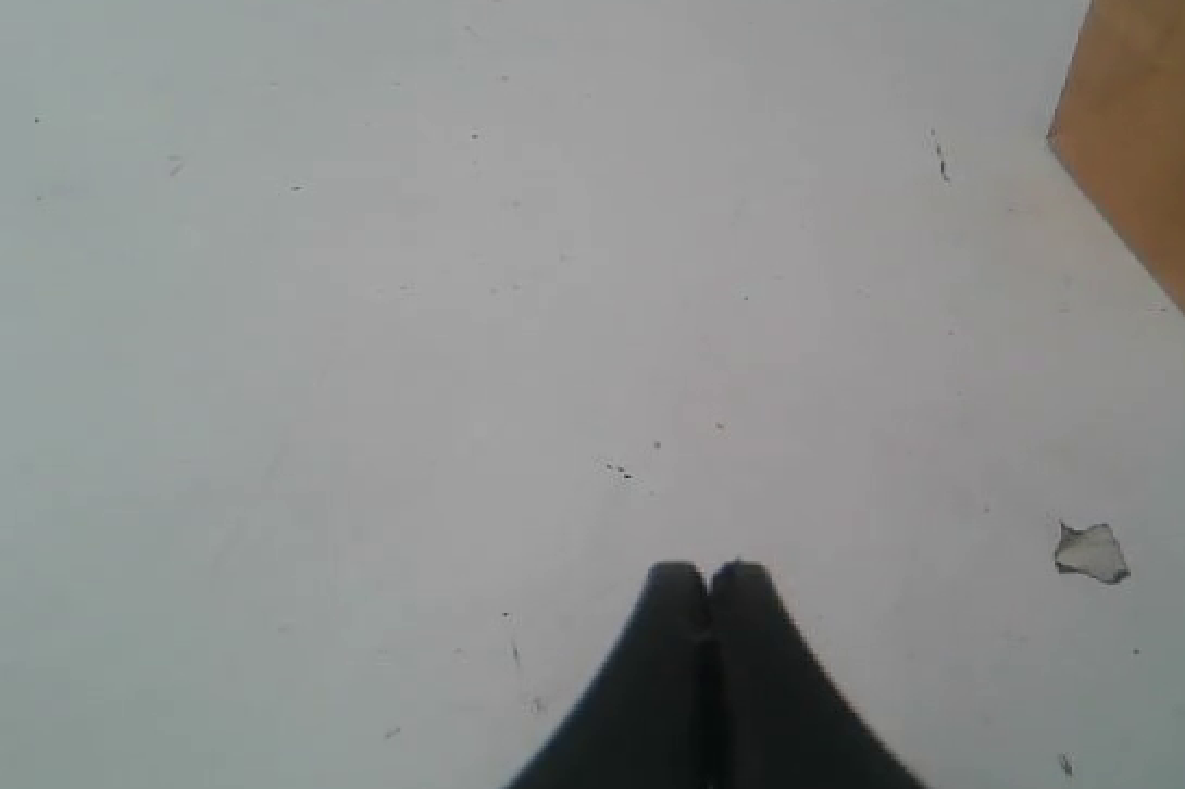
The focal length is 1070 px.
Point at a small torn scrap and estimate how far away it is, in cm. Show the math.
Pixel: (1090, 550)
Edge pixels: (1055, 554), (1120, 554)
Apparent size = 1120 − 1055 = 65 px
Actual size ≈ 1.9 cm
Depth = focal length × actual size ÷ apparent size = 1070 × 1.9 ÷ 65 = 31.3 cm
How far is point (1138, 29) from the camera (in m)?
0.401
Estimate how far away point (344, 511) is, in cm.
31.0
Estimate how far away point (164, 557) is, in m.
0.296
